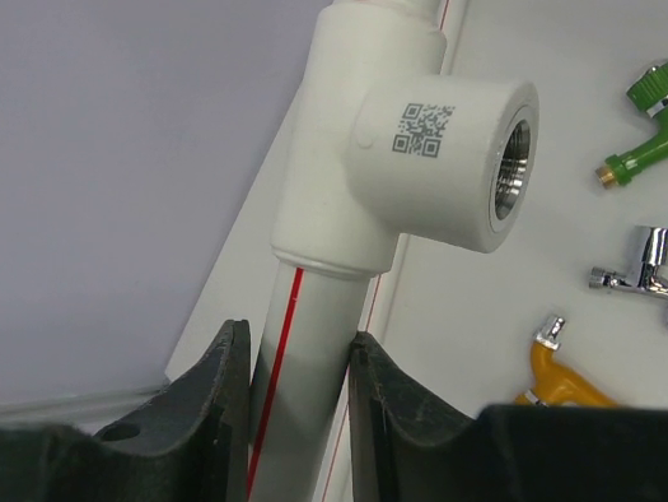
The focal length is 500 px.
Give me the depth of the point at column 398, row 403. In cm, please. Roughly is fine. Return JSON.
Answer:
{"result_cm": 9}
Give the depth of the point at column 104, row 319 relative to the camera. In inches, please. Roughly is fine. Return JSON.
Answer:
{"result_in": 26}
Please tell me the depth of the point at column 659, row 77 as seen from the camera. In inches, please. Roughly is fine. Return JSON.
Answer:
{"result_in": 16}
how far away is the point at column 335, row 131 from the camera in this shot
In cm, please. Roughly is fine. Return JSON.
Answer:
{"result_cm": 12}
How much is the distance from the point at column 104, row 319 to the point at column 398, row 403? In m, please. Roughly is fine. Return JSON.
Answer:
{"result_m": 0.66}
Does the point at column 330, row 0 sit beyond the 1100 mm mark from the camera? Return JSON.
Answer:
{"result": false}
